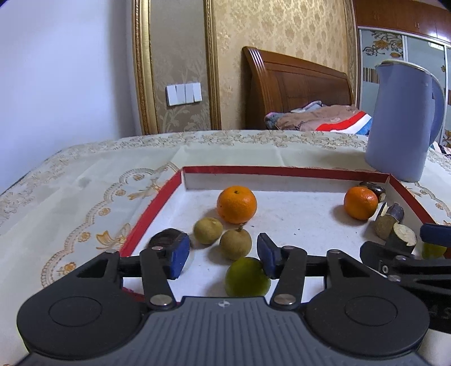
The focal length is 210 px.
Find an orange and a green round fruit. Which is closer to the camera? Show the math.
Orange: pixel (237, 202), depth: about 21.4 cm
Green round fruit: pixel (207, 230), depth: about 18.9 cm
Depths: 18.9 < 21.4
Closer: green round fruit
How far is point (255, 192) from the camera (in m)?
0.278
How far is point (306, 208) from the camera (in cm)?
24.3
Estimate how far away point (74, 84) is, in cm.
59.9
